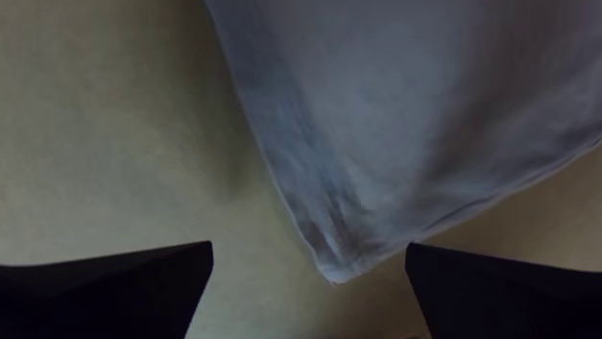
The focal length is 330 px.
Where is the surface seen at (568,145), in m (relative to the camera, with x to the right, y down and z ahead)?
(0.133, -0.012, 0.125)

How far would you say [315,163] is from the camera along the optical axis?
124 millimetres

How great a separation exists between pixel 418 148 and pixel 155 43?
0.346 feet

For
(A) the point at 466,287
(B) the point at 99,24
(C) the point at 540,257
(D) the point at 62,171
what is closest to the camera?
(A) the point at 466,287

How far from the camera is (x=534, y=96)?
11.6cm

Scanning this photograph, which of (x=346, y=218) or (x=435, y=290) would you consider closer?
(x=435, y=290)

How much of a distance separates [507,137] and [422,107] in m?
0.045

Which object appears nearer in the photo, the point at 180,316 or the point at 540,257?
the point at 180,316

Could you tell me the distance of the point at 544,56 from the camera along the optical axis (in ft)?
0.356

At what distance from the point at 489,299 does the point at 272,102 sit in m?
0.091

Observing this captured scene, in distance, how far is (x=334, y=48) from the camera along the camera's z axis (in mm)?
107

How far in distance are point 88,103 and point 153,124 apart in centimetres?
3.0

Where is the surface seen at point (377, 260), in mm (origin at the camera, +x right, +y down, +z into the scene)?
(34, 41, 143)

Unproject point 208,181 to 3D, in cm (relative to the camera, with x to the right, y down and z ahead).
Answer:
(-3.5, 0.5, 12.5)

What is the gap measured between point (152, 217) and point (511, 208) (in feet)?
0.539

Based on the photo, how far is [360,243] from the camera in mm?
138

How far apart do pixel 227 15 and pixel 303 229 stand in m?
0.087

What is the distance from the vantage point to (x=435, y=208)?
0.134m

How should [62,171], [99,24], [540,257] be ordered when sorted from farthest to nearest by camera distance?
1. [540,257]
2. [62,171]
3. [99,24]

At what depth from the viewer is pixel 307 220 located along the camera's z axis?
0.133 meters

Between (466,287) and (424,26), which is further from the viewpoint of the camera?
(424,26)

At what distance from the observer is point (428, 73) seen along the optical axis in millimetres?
112

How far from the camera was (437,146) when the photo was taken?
123 millimetres
